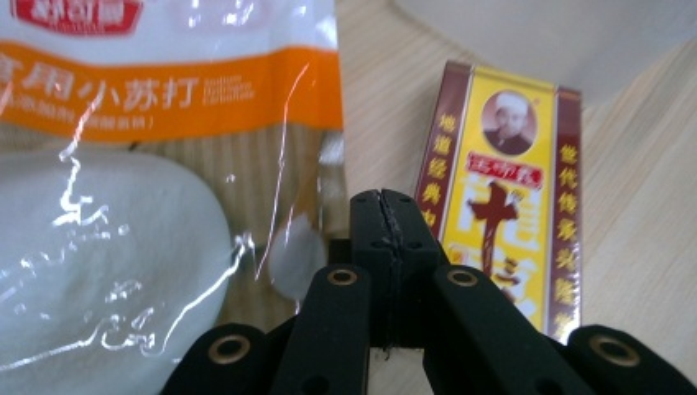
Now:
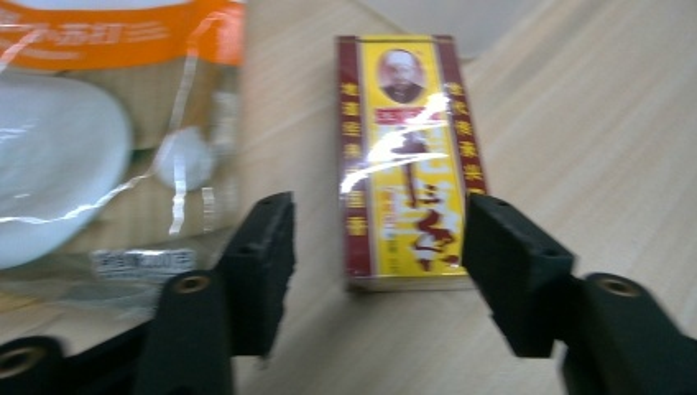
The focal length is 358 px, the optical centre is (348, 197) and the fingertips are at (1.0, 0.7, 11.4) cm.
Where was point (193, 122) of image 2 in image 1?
[301, 209]
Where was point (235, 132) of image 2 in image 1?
[345, 212]
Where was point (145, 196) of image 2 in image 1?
[260, 314]
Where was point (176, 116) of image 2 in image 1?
[282, 202]
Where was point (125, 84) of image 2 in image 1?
[212, 160]
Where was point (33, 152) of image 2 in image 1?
[115, 256]
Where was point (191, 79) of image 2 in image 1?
[292, 153]
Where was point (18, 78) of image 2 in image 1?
[86, 156]
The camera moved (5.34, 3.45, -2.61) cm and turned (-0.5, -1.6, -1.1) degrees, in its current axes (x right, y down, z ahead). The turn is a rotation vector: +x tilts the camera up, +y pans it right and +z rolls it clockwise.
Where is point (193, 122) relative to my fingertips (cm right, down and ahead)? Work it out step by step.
Match in image 1: (301, 209)
Lens distortion: small
Corrected for the turn = (301, 209) rotated by (0.5, 1.6, 1.1) degrees = (311, 205)
Shift in x = 311 - 193 = 118 px
Pixels from centre = 311 - 348 = -37 px
Depth = (focal length * move right - pixels from centre * move ahead) / shift = (358 * 5.34 - (-37) * (-2.61)) / 118 = (1911.72 - 96.57) / 118 = 1815.15 / 118 = 15.4 cm
Right of the camera = (x - centre x) * depth / focal length = (193 - 348) * 15.4 / 358 = -6.7 cm
Down from the camera = (y - centre y) * depth / focal length = (122 - 197) * 15.4 / 358 = -3.2 cm
Offset = (right, down, depth) - fingertips = (-6.7, -3.2, 15.4) - (1.0, 0.7, 11.4) = (-7.7, -3.9, 4.0) cm
Would closing now pinch that exact spot? no
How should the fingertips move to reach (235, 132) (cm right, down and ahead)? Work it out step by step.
Match in image 1: (345, 212)
Lens distortion: small
Corrected for the turn = (345, 212) rotated by (0.5, 1.6, 1.1) degrees = (355, 209)
Shift in x = 355 - 235 = 120 px
Pixels from centre = 355 - 348 = 7 px
Depth = (focal length * move right - pixels from centre * move ahead) / shift = (358 * 5.34 - 7 * (-2.61)) / 120 = (1911.72 - (-18.27)) / 120 = 1929.99 / 120 = 16.1 cm
Right of the camera = (x - centre x) * depth / focal length = (235 - 348) * 16.1 / 358 = -5.1 cm
Down from the camera = (y - centre y) * depth / focal length = (132 - 197) * 16.1 / 358 = -2.9 cm
Offset = (right, down, depth) - fingertips = (-5.1, -2.9, 16.1) - (1.0, 0.7, 11.4) = (-6.1, -3.6, 4.7) cm
Would closing now pinch that exact spot? no
